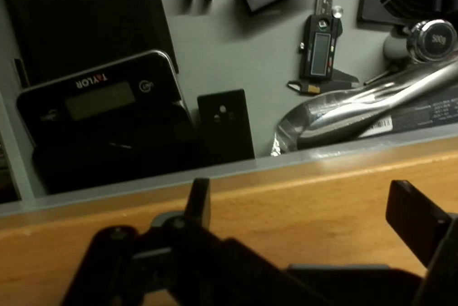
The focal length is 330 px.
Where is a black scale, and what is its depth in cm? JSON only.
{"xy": [105, 116], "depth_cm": 31.8}
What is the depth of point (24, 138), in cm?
31.2
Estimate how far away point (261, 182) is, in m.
0.224
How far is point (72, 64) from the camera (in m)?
0.314
